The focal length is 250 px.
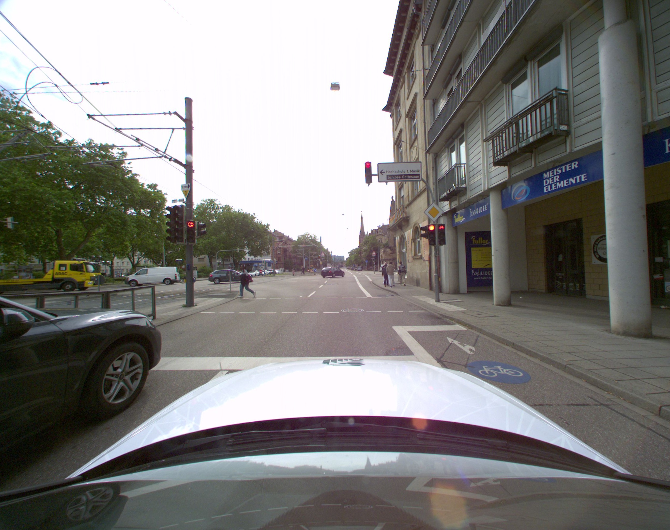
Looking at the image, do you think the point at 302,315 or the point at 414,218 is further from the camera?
the point at 414,218

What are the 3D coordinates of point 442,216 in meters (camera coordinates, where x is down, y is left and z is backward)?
(-2.25, -5.05, -12.32)

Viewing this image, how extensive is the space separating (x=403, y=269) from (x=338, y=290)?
4806 mm

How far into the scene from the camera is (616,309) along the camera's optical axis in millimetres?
4750

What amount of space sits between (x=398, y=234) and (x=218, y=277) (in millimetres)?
18231

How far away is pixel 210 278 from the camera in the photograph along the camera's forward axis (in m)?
25.1

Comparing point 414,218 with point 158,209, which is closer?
point 414,218

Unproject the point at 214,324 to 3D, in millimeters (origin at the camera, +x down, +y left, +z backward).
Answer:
(1577, 3298, -6595)

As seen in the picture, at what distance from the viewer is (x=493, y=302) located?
8884 millimetres

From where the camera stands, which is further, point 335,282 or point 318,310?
point 335,282

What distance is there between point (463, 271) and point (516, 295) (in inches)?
95.5

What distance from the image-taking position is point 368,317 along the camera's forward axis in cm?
733

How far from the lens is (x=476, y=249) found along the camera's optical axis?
12222 millimetres

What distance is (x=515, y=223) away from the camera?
1215cm

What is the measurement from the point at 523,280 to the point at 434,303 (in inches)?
233

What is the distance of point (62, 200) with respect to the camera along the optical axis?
24.6 m

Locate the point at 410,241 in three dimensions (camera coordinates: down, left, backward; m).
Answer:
(-1.52, -4.90, -17.32)

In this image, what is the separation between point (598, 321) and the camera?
5622mm

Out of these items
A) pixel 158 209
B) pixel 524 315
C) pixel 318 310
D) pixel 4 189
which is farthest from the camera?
pixel 158 209

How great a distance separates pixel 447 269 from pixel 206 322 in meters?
10.5

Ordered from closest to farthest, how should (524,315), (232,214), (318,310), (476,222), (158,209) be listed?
(524,315) < (318,310) < (476,222) < (158,209) < (232,214)

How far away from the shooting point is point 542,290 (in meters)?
11.3

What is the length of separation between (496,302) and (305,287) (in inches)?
504
